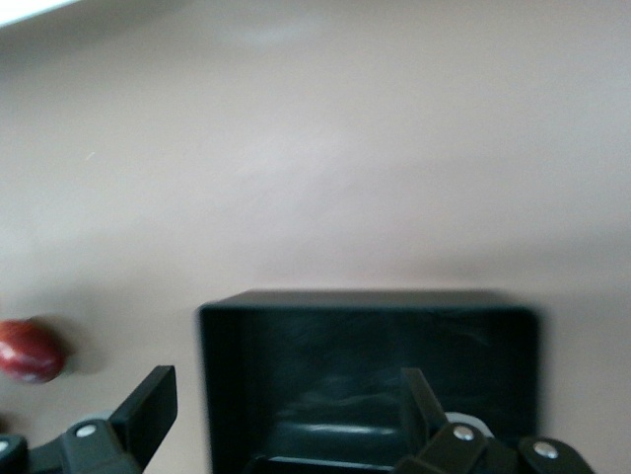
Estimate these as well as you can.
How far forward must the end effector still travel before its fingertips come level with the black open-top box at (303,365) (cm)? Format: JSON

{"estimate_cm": 28.3}

